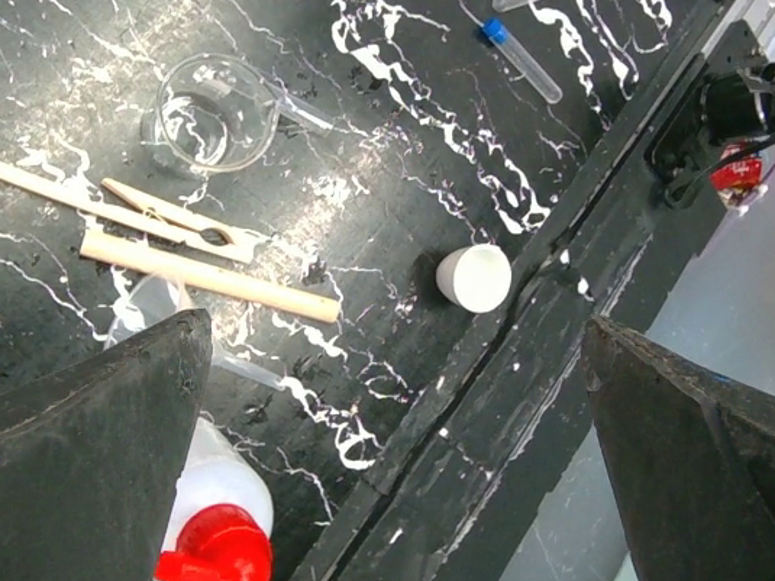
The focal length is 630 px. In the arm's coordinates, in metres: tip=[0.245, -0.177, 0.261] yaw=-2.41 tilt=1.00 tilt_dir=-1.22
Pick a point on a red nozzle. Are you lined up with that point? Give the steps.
Red nozzle: pixel (222, 533)
Where the gripper would land if it went straight down: (187, 286)
Offset right in the picture ~ -0.012 m (measured in the arm's xy plane; from this camera angle, the point appears right of the landing spot)
Offset up in the picture ~ -0.090 m
Picture right, in the arm's axes = (cos(yaw), sin(yaw)) = (cos(-2.41), sin(-2.41)) = (-0.744, -0.668)
Picture up, in the arm's axes = (-sin(yaw), cos(yaw)) = (0.668, -0.744)
Move = offset right * picture right + offset up * picture up = -0.012 * (-0.744, -0.668) + (-0.090) * (0.668, -0.744) = (-0.051, 0.075) m
Goal = tip + move = (0.245, -0.177) + (-0.051, 0.075) = (0.194, -0.102) m
Distance to move = sqrt((-0.051)**2 + 0.075**2) = 0.091 m
Lined up (within 0.02 m)? 0.091 >= 0.02, so no
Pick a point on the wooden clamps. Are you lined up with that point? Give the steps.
Wooden clamps: pixel (148, 228)
Where the gripper would land if it went straight down: (187, 286)
Offset right in the picture ~ -0.022 m
Offset up in the picture ~ 0.031 m
Picture right, in the arm's axes = (cos(yaw), sin(yaw)) = (cos(-2.41), sin(-2.41)) = (-0.744, -0.668)
Picture up, in the arm's axes = (-sin(yaw), cos(yaw)) = (0.668, -0.744)
Move = offset right * picture right + offset up * picture up = -0.022 * (-0.744, -0.668) + 0.031 * (0.668, -0.744) = (0.037, -0.008) m
Goal = tip + move = (0.245, -0.177) + (0.037, -0.008) = (0.282, -0.185) m
Distance to move = sqrt(0.037**2 + (-0.008)**2) = 0.038 m
Lined up (within 0.02 m)? 0.038 >= 0.02, so no
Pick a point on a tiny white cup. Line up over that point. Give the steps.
Tiny white cup: pixel (474, 278)
Where the gripper would land if it went straight down: (187, 286)
Offset right in the picture ~ 0.176 m
Offset up in the picture ~ 0.003 m
Picture right, in the arm's axes = (cos(yaw), sin(yaw)) = (cos(-2.41), sin(-2.41)) = (-0.744, -0.668)
Picture up, in the arm's axes = (-sin(yaw), cos(yaw)) = (0.668, -0.744)
Move = offset right * picture right + offset up * picture up = 0.176 * (-0.744, -0.668) + 0.003 * (0.668, -0.744) = (-0.129, -0.120) m
Goal = tip + move = (0.245, -0.177) + (-0.129, -0.120) = (0.116, -0.297) m
Distance to move = sqrt((-0.129)**2 + (-0.120)**2) = 0.176 m
Lined up before moving (within 0.02 m)? 0.176 >= 0.02, so no
